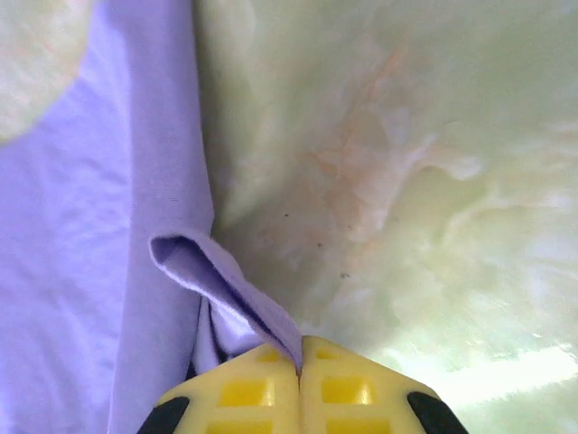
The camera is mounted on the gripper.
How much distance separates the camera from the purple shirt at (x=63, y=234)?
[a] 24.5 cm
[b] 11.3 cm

a

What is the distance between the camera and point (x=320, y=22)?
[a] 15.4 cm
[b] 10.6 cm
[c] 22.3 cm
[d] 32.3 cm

a

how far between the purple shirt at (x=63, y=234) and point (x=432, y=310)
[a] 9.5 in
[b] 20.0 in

a

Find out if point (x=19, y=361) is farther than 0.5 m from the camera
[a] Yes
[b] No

b

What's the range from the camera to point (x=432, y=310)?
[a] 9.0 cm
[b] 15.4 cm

b

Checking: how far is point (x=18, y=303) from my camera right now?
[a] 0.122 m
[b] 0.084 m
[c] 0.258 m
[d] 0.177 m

c

